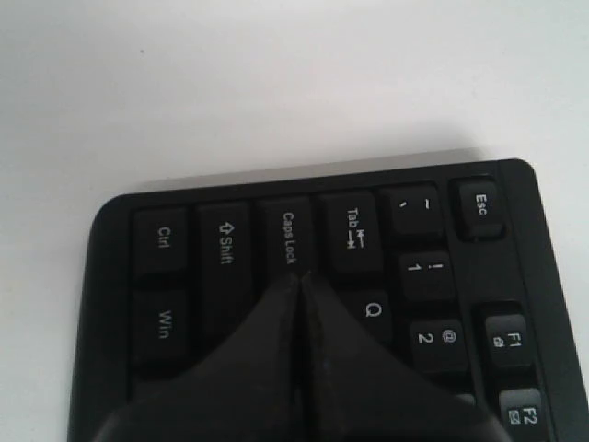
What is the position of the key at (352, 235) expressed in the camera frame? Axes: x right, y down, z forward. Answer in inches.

(0.7, 0.4, 5.3)

